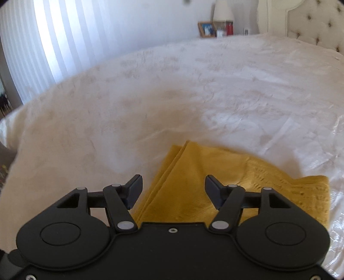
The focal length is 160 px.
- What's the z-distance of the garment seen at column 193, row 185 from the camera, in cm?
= 16.8
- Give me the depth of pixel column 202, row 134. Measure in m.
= 0.232
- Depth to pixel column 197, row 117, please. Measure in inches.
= 10.3
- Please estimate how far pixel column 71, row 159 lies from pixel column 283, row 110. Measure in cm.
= 39.5
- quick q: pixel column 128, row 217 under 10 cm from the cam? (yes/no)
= Yes
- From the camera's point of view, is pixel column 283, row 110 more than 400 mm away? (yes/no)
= No
